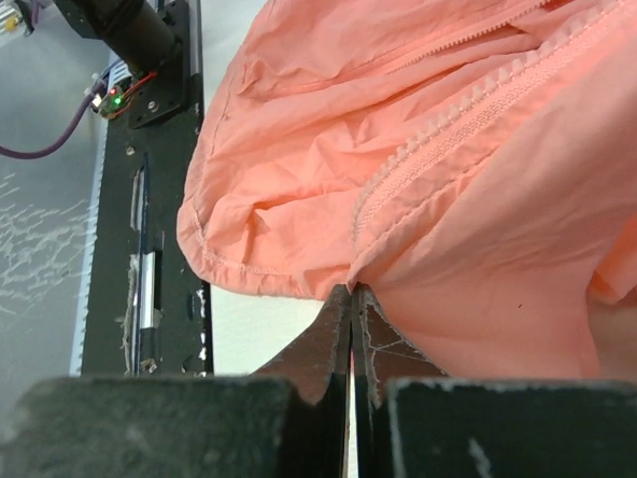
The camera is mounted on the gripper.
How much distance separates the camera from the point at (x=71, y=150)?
About 53.9 cm.
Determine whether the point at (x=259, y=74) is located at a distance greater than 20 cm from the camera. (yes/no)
Yes
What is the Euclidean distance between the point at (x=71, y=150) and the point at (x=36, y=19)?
That's roughly 36.6 cm.
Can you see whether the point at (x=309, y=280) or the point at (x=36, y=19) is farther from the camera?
The farther one is the point at (x=36, y=19).
